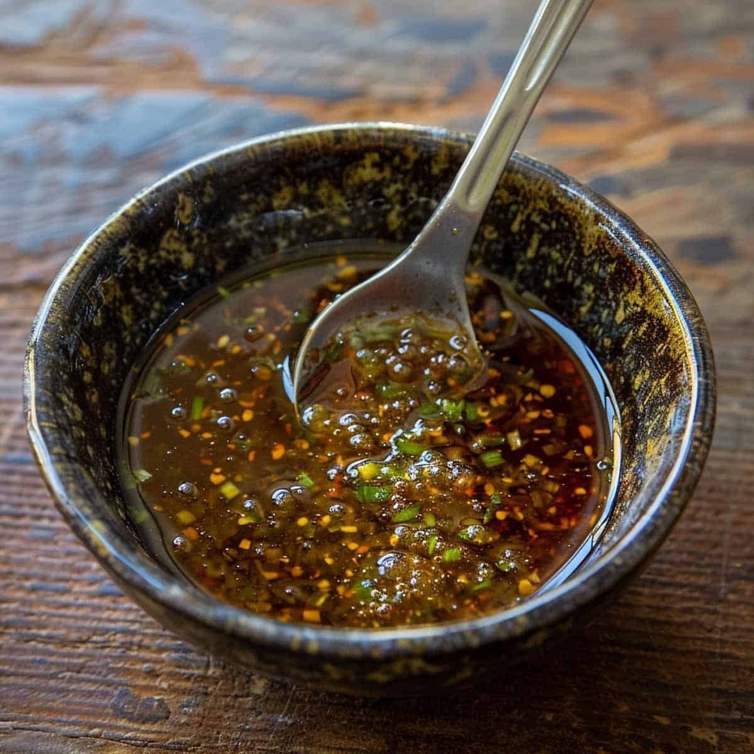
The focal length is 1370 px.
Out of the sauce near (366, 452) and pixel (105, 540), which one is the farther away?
The sauce near (366, 452) is further.

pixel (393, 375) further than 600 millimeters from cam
nope

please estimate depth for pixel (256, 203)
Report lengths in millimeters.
Pixel (256, 203) sits about 266 millimeters away.

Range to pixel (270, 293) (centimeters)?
It's about 27.3 centimeters away.

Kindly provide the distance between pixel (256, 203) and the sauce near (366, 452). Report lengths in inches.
The distance is about 2.2 inches.

